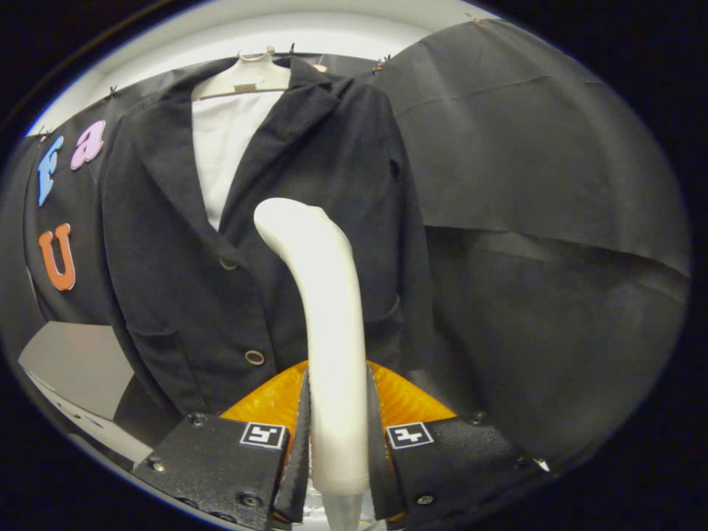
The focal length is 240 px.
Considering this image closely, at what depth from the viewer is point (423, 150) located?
52.5 cm

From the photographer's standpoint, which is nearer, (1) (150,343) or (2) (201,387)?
(1) (150,343)

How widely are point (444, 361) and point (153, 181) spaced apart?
0.809 m

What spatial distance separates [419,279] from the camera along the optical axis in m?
0.323

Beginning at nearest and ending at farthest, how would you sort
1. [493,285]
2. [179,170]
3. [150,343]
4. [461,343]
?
[179,170] → [150,343] → [493,285] → [461,343]

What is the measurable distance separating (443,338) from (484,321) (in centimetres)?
18.2

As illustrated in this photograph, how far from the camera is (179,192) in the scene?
163 mm

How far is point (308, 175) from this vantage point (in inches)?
8.85

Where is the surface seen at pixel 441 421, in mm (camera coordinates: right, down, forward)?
(34, 66, 65)

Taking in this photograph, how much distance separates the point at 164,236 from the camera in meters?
0.177

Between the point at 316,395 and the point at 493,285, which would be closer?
the point at 316,395

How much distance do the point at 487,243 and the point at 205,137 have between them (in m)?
0.520

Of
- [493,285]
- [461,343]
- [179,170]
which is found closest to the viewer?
[179,170]

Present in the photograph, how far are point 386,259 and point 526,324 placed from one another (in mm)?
363

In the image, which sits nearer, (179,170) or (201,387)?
(179,170)

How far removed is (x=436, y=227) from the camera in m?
0.565

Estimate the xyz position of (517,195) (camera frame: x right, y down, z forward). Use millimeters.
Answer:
(312, -154, 353)

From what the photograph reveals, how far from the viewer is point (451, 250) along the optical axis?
1.763ft

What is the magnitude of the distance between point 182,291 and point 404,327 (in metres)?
0.281

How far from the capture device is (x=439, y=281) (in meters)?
0.603

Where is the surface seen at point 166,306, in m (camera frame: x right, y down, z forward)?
(-0.198, 0.049, 0.190)

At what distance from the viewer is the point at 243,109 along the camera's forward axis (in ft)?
0.620

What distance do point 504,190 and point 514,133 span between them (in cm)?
14.5
